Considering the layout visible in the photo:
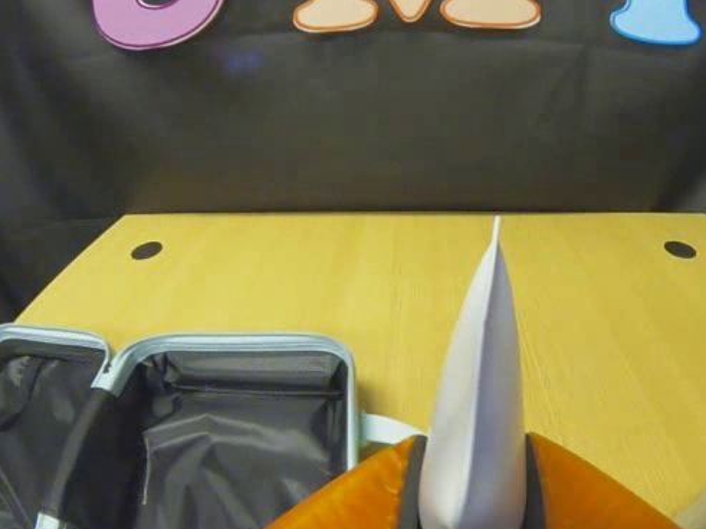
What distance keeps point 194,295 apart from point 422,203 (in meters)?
0.387

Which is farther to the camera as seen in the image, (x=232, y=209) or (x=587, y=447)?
(x=232, y=209)

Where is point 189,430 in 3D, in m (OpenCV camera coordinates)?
(-0.156, 0.164, 0.372)

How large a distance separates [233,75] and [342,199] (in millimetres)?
285

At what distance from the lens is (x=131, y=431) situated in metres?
0.354

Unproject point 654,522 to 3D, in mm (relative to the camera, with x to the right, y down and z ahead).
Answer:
(63, 69, 72)

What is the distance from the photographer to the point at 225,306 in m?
0.559

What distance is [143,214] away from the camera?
81.3 cm

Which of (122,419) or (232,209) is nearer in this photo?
(122,419)

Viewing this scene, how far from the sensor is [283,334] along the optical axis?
379 mm

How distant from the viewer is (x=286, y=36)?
0.574 m

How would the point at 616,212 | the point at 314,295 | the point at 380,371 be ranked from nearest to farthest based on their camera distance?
the point at 380,371 < the point at 314,295 < the point at 616,212

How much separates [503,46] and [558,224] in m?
0.326

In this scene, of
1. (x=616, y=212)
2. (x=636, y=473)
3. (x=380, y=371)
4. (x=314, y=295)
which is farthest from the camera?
(x=616, y=212)

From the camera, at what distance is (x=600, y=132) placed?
2.012ft

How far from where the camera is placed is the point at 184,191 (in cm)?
76.6

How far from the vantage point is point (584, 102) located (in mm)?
588

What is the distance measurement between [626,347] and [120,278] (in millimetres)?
680

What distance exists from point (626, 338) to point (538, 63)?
17.65 inches

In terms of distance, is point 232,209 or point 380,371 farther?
point 232,209

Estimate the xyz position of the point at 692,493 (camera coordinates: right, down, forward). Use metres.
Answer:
(0.254, 0.220, 0.252)

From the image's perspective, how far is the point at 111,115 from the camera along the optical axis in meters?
0.675

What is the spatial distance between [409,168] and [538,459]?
62.7 cm
